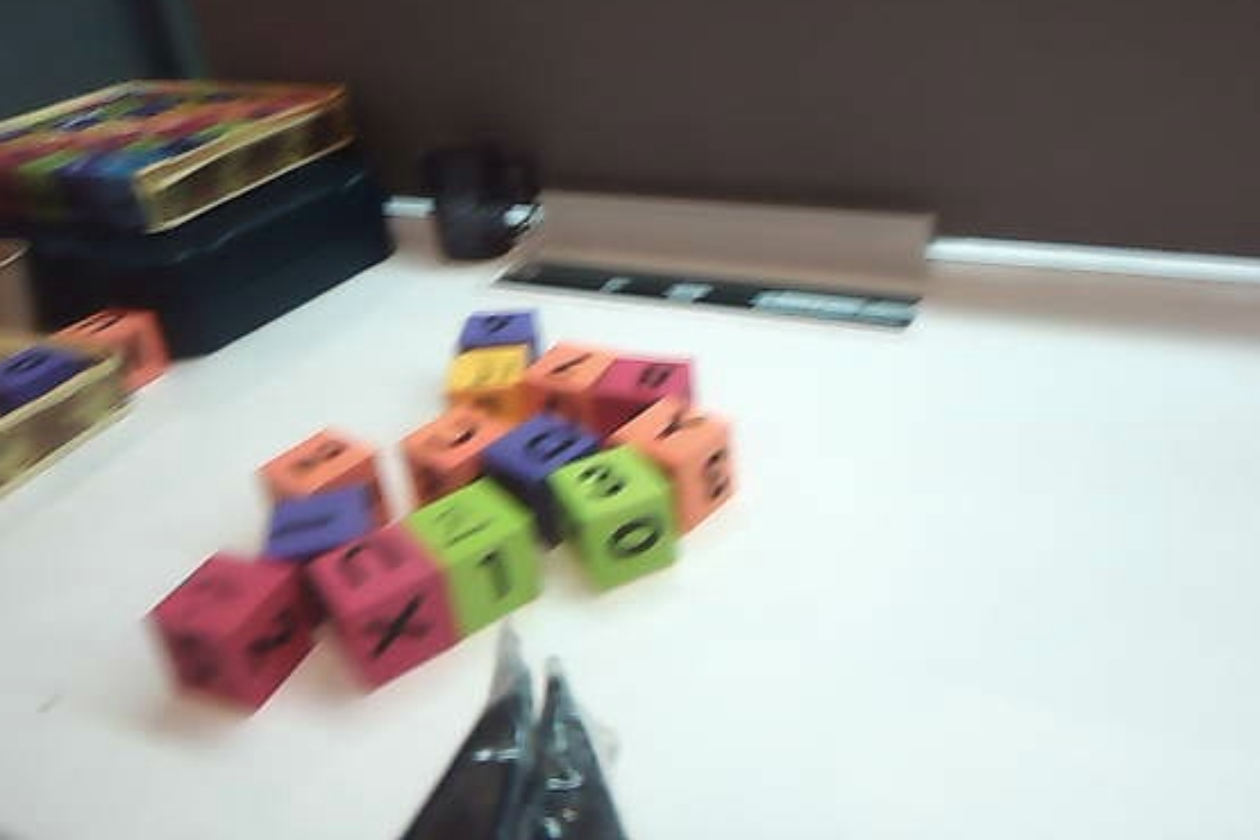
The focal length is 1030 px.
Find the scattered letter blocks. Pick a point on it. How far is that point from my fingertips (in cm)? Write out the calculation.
Where the fingertips would meet: pixel (534, 694), depth ≈ 9.6 cm
Scattered letter blocks: pixel (486, 496), depth ≈ 55.5 cm
Forward = object depth - fingertip depth = 55.5 - 9.6 = 45.9 cm
Right of the fingertips ≈ -6.8 cm
Down from the fingertips ≈ 7.3 cm
Total distance = sqrt(forward^2 + right^2 + down^2) = sqrt(45.9^2 + (-6.8)^2 + 7.3^2) = 47.0 cm
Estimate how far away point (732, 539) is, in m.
0.58
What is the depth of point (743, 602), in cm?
53.1
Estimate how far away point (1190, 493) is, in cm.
57.5
